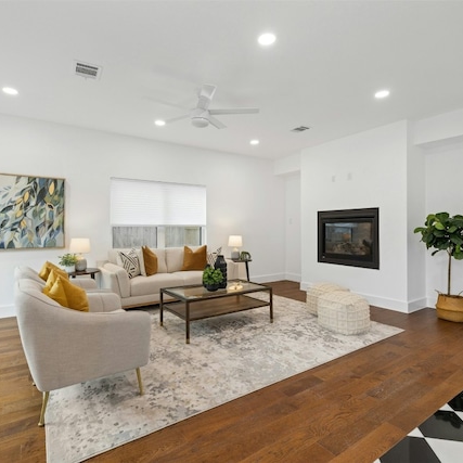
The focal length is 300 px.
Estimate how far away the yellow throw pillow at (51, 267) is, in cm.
305.7
